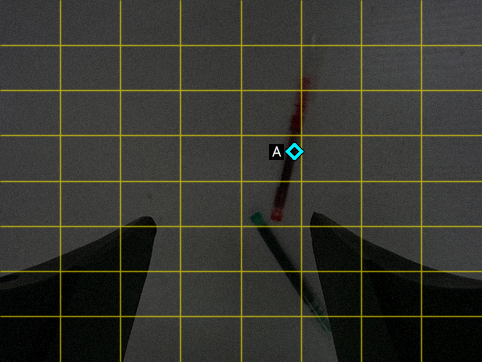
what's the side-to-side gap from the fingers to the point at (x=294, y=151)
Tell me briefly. Maybe 47 mm to the right.
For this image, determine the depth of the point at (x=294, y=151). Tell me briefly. Depth: 236 mm.
